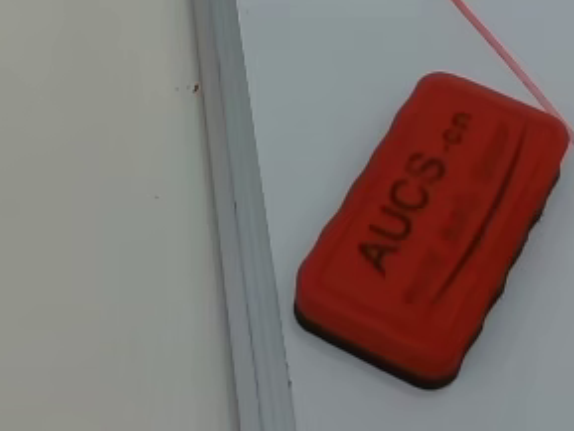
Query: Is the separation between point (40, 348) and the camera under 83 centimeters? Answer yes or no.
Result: yes
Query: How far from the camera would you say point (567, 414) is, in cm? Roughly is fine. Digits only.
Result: 40
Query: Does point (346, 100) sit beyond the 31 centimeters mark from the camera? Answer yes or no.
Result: yes
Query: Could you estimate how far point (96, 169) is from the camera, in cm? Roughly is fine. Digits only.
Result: 44
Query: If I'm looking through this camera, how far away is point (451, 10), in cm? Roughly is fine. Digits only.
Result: 49
